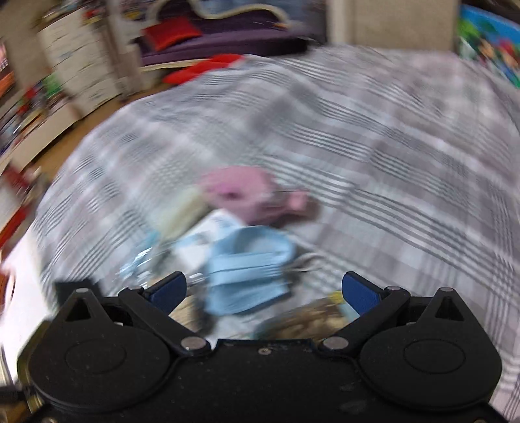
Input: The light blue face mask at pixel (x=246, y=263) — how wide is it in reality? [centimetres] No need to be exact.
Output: 7 cm
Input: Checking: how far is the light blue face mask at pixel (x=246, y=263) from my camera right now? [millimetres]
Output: 195 mm
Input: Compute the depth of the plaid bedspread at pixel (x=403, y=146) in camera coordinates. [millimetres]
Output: 329 mm
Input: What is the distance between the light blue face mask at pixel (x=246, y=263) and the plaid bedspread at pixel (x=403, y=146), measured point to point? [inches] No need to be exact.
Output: 12 in
